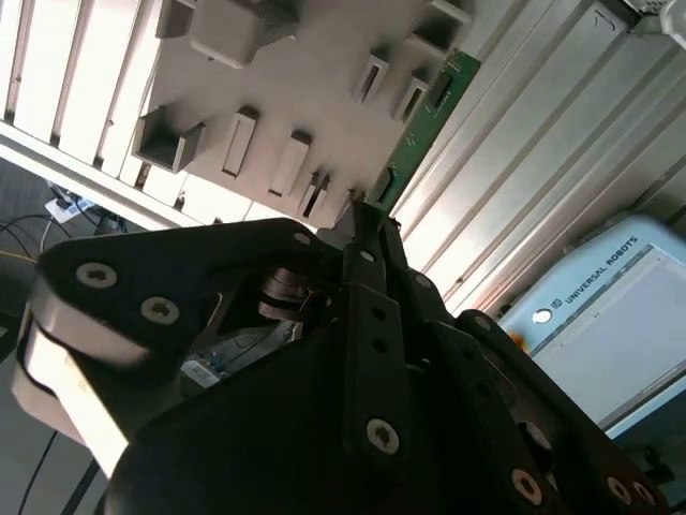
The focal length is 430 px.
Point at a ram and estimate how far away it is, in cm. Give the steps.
Pixel: (429, 119)
Endpoints: (375, 206), (468, 55)
Size in the image = sqrt((468 - 375)^2 + (206 - 55)^2) = 177 px
Physical size: about 6.3 cm
Depth = focal length * physical size / size in the image = 430 * 6.3 / 177 = 15.3 cm
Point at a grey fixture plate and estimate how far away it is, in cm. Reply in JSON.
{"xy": [291, 75], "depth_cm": 33.2}
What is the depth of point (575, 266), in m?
0.37
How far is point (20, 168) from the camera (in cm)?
127.8
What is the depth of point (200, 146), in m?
0.37
